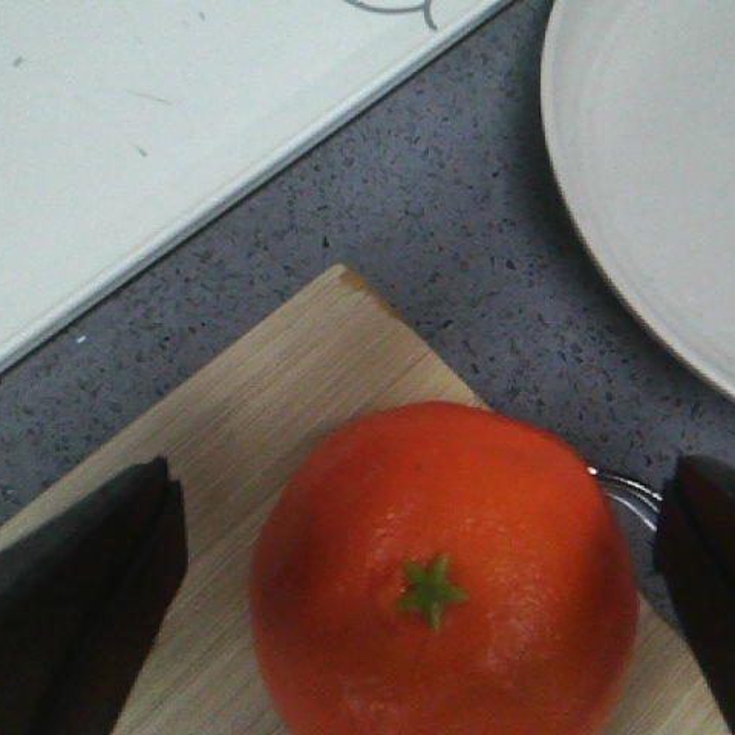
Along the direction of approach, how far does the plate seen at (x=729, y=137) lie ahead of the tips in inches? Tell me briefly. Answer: Close to 5.3 inches.
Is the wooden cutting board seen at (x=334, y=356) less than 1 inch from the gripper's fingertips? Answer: no
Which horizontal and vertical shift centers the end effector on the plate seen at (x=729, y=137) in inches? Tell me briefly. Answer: 3.7 inches to the right and 1.9 inches up, roughly.
